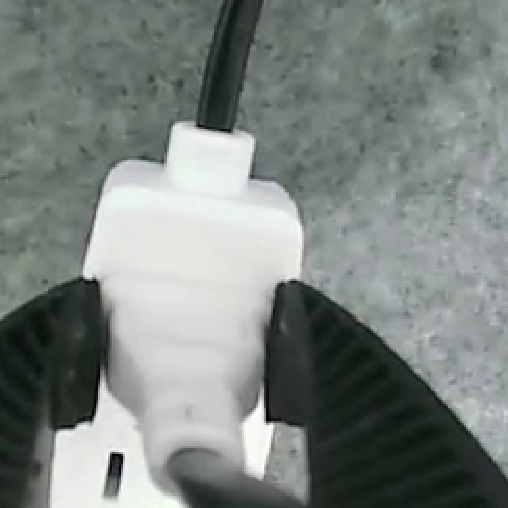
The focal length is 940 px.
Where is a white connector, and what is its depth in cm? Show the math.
Location: (194, 240)
Edges: (99, 282), (265, 327)
Size in the image = √((265 − 99)² + (327 − 282)²) = 172 px
Actual size ≈ 2.1 cm
Distance from the camera = focal length × actual size / size in the image = 940 × 2.1 / 172 = 11.5 cm
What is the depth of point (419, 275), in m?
0.140
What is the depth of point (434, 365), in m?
0.144
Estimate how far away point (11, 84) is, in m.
0.128
